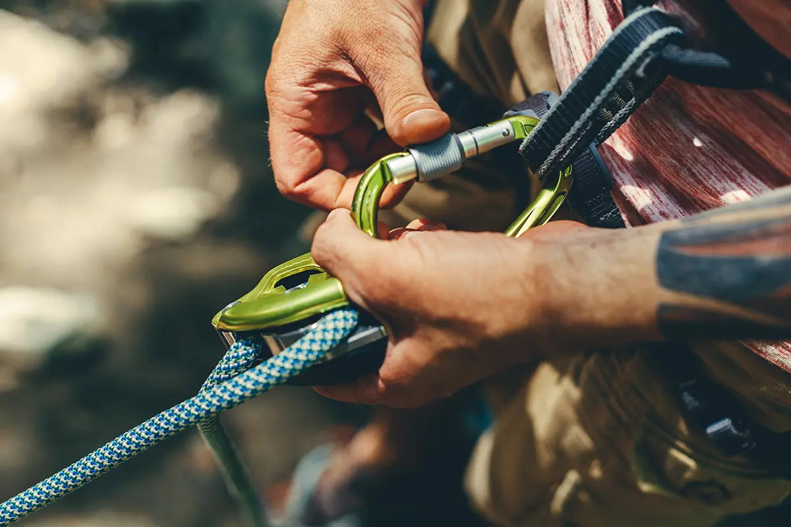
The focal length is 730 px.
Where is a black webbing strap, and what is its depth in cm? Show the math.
Location: (600, 112)
Edges: (569, 199), (652, 8)
Size in the image = √((652 - 569)² + (199 - 8)²) = 208 px
Actual size ≈ 10.0 cm
Distance = focal length × actual size / size in the image = 730 × 10.0 / 208 = 35.1 cm
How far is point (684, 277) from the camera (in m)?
0.291
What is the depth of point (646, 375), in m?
0.459
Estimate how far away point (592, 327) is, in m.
0.305
